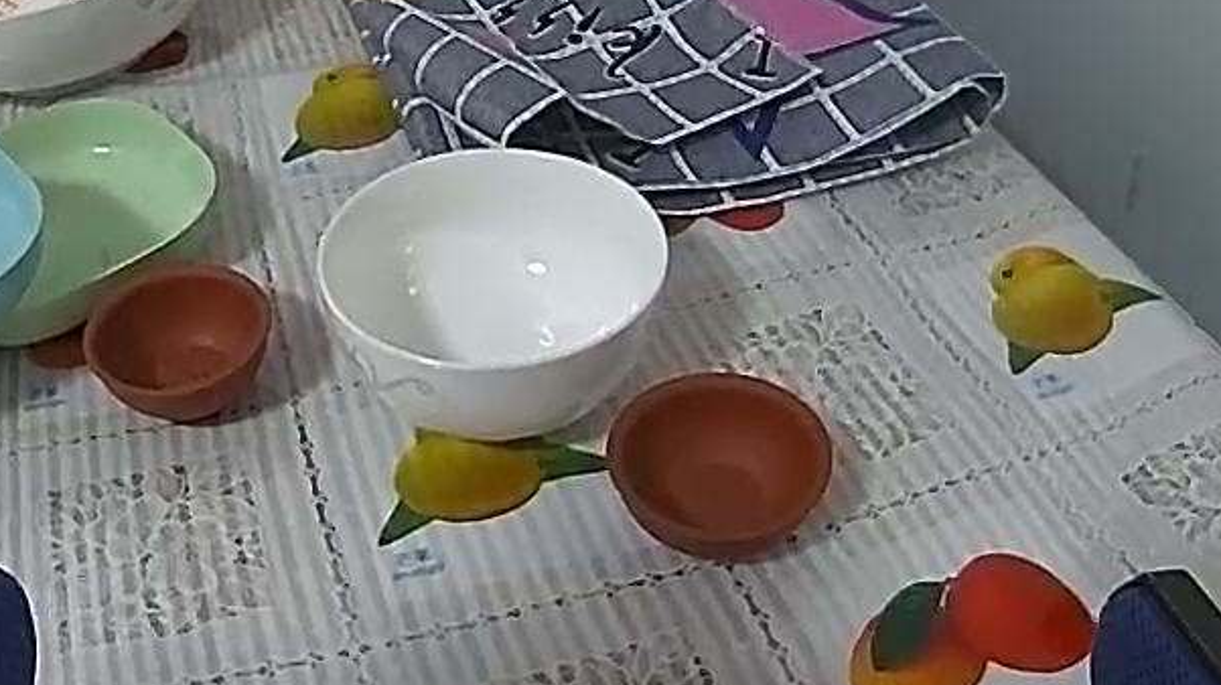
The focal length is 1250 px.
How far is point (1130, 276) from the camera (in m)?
0.50
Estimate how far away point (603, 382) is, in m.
0.41
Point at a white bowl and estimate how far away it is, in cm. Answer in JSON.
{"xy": [489, 286], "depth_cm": 47.7}
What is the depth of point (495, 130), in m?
0.49
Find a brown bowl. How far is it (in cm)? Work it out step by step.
Pixel: (714, 461)
Opposite edges: (634, 513), (807, 405)
Span in pixels = √((807 − 634)² + (513 − 405)²) = 204 px
True span ≈ 6.8 cm
Distance = focal length × true span / span in pixels = 1250 × 6.8 / 204 = 41.7 cm
